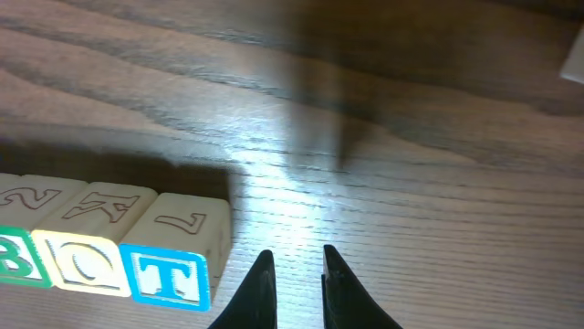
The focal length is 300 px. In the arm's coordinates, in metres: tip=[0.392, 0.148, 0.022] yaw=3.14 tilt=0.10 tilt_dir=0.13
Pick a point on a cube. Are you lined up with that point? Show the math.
Cube: pixel (35, 195)
Spot straight below the gripper: (296, 215)
Gap right in the image ≈ -0.100 m
Gap up in the image ≈ 0.012 m
Image right, in the arm's axes = (cos(yaw), sin(yaw)) = (cos(3.14), sin(3.14)) = (-1.000, 0.002)
Image up, in the arm's axes = (-sin(yaw), cos(yaw)) = (-0.002, -1.000)
Move = gap right · image right + gap up · image up = -0.100 · (-1.000, 0.002) + 0.012 · (-0.002, -1.000) = (0.100, -0.012) m
Target = tip + move = (0.392, 0.148) + (0.100, -0.012) = (0.492, 0.136) m
Distance to move = √(0.100² + (-0.012)²) = 0.101 m
Lined up (within 0.02 m)? 0.101 ≥ 0.02, so no
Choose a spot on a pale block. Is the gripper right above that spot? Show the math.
Pale block: pixel (79, 233)
Spot straight below the gripper: (296, 215)
Gap right in the image ≈ -0.069 m
Gap up in the image ≈ 0.009 m, ignoring height (the point only appears below the landing spot because of the viewpoint)
Image right, in the arm's axes = (cos(yaw), sin(yaw)) = (cos(3.14), sin(3.14)) = (-1.000, 0.002)
Image up, in the arm's axes = (-sin(yaw), cos(yaw)) = (-0.002, -1.000)
Move = gap right · image right + gap up · image up = -0.069 · (-1.000, 0.002) + 0.009 · (-0.002, -1.000) = (0.069, -0.009) m
Target = tip + move = (0.392, 0.148) + (0.069, -0.009) = (0.461, 0.139) m
Distance to move = √(0.069² + (-0.009)²) = 0.070 m
Lined up (within 0.02 m)? 0.070 ≥ 0.02, so no
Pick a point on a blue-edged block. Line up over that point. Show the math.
Blue-edged block: pixel (167, 272)
Spot straight below the gripper: (296, 215)
Gap right in the image ≈ -0.042 m
Gap up in the image ≈ -0.006 m
Image right, in the arm's axes = (cos(yaw), sin(yaw)) = (cos(3.14), sin(3.14)) = (-1.000, 0.002)
Image up, in the arm's axes = (-sin(yaw), cos(yaw)) = (-0.002, -1.000)
Move = gap right · image right + gap up · image up = -0.042 · (-1.000, 0.002) + (-0.006) · (-0.002, -1.000) = (0.042, 0.006) m
Target = tip + move = (0.392, 0.148) + (0.042, 0.006) = (0.434, 0.154) m
Distance to move = √(0.042² + 0.006²) = 0.042 m
Already lined up (within 0.02 m)? 0.042 ≥ 0.02, so no
